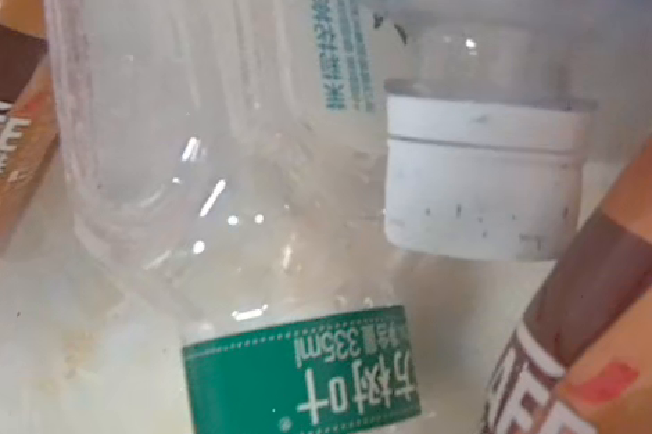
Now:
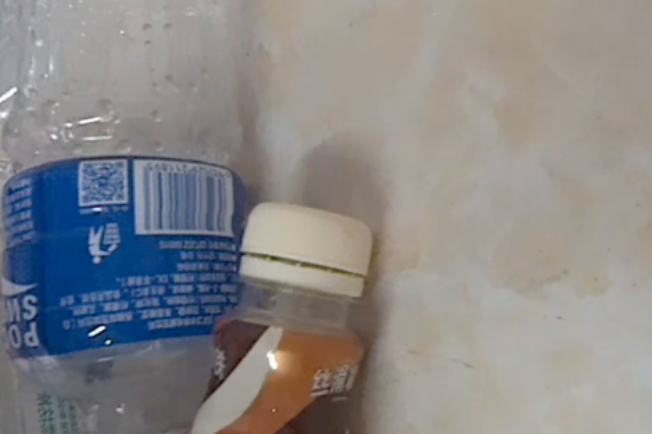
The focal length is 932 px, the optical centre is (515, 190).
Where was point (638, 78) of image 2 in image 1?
out of view
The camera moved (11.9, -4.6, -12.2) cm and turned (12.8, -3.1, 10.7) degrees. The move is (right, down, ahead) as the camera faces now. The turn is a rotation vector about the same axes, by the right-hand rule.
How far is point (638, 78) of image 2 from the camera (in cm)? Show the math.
Match in image 1: out of view, so can't triangulate
Depth ~ 21.0 cm
